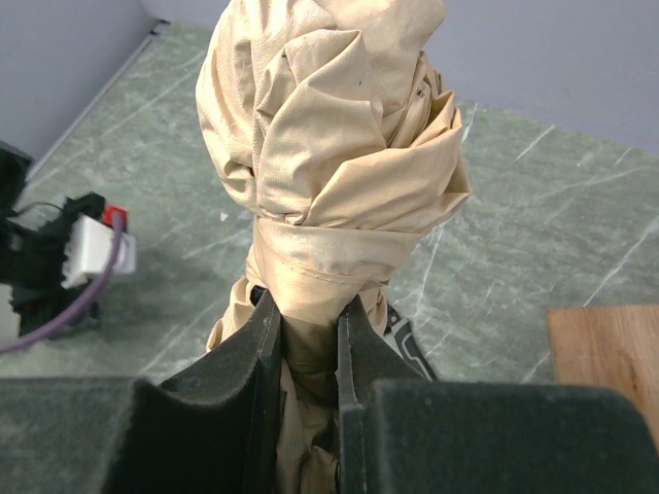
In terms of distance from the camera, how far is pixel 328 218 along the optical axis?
0.106 m

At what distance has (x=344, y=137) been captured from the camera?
0.101 m

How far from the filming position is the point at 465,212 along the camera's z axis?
19.23 inches

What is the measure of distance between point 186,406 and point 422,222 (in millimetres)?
82

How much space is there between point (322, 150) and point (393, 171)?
0.017 metres

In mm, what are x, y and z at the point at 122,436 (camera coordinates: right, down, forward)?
(-17, 15, 36)

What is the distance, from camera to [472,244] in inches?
18.56

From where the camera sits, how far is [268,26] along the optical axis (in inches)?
4.09

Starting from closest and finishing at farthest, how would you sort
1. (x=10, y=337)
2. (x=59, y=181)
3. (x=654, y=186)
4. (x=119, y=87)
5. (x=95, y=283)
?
(x=95, y=283)
(x=654, y=186)
(x=10, y=337)
(x=59, y=181)
(x=119, y=87)

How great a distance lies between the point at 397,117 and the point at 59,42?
30.47 inches

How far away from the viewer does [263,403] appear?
0.262 ft

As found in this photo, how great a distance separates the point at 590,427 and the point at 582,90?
1.696 feet

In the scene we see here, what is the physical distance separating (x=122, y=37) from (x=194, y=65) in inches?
7.16

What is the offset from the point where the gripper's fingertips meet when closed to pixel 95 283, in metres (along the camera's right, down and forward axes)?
(-0.206, 0.015, 0.253)

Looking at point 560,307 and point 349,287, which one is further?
point 560,307

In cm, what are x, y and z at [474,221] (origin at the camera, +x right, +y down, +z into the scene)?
(15.6, -2.7, 48.2)

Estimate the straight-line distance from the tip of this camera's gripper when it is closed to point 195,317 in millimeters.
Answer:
394

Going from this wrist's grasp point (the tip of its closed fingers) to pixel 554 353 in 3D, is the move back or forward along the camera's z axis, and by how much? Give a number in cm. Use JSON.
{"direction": "forward", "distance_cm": 25.3}

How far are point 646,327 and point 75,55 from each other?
0.848 meters

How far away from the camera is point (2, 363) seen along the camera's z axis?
541 mm

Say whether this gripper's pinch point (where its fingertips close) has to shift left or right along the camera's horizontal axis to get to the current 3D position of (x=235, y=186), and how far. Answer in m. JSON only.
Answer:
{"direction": "left", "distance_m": 0.022}

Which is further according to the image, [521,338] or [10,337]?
[10,337]

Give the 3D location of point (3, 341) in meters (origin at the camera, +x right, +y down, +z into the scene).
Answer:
(-0.376, 0.108, 0.514)

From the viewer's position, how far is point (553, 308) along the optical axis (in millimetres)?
426

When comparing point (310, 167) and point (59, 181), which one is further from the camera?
point (59, 181)

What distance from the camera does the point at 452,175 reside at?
117 mm

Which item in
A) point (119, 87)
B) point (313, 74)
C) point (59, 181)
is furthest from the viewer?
point (119, 87)
